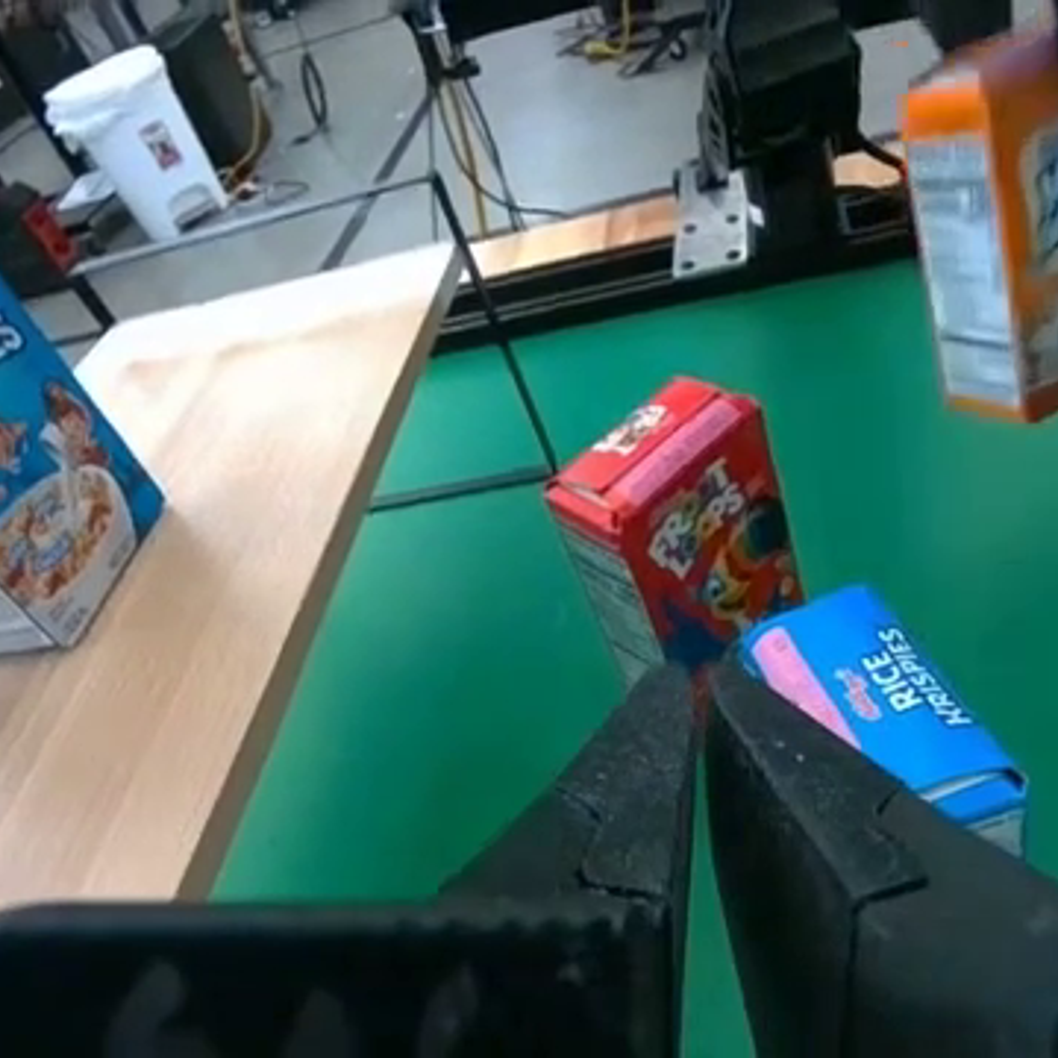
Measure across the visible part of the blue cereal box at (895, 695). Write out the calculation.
Actual span ~ 7.2 cm
Edges: (788, 615), (1023, 791)
Apparent span = sqrt((1023 - 788)**2 + (791 - 615)**2) = 294 px
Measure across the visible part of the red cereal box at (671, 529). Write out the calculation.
Actual span ~ 8.0 cm
Edges: (577, 570), (777, 485)
Apparent span = sqrt((777 - 577)**2 + (570 - 485)**2) = 217 px
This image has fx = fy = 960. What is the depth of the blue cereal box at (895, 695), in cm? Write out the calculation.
Distance from the camera = focal length * actual span / apparent span = 960 * 7.2 / 294 = 23.5 cm
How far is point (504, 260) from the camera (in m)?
0.753
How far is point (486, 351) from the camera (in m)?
0.666
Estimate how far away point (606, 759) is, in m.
0.079
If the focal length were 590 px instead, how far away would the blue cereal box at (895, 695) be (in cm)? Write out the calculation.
Distance from the camera = focal length * actual span / apparent span = 590 * 7.2 / 294 = 14.4 cm
